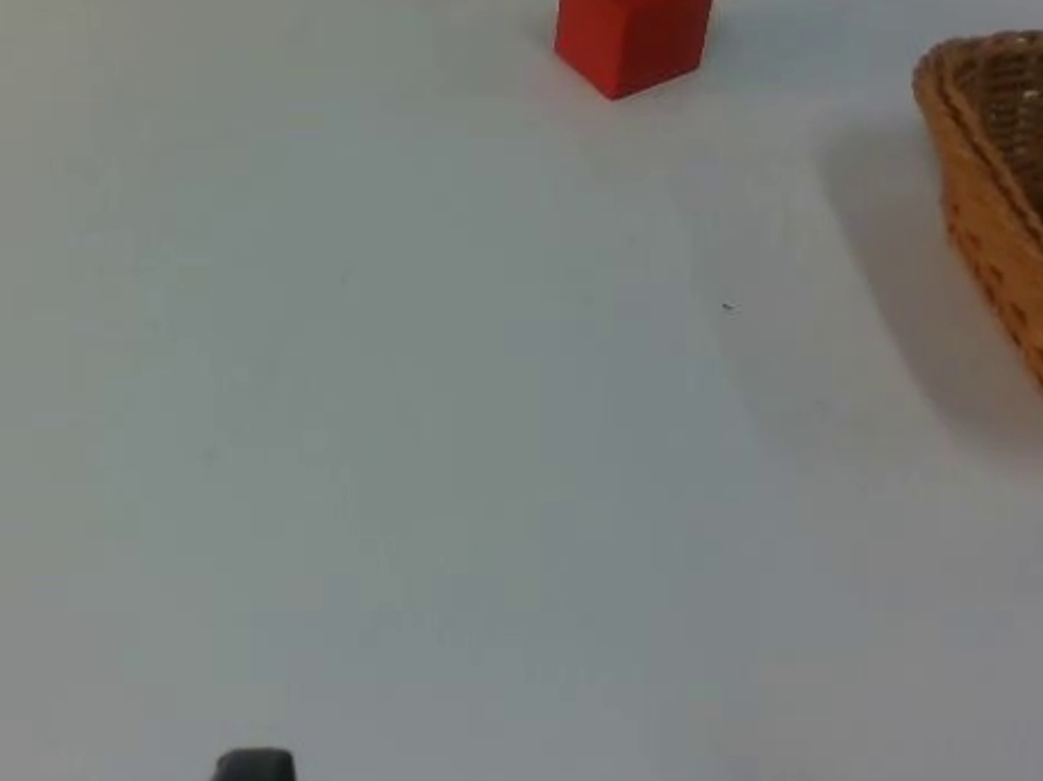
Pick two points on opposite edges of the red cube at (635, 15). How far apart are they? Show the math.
Physical size ≈ 6.6 cm
Edges: (561, 8), (708, 23)
Size in pixels = √((708 - 561)² + (23 - 8)²) = 148 px
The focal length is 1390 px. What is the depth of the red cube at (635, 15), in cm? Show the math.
Distance = focal length · physical size / size in pixels = 1390 · 6.6 / 148 = 62.0 cm
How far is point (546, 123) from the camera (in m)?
0.63
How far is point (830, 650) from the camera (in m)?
0.45
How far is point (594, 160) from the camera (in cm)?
61.4
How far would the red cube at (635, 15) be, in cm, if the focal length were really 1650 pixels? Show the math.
Distance = focal length · physical size / size in pixels = 1650 · 6.6 / 148 = 73.6 cm
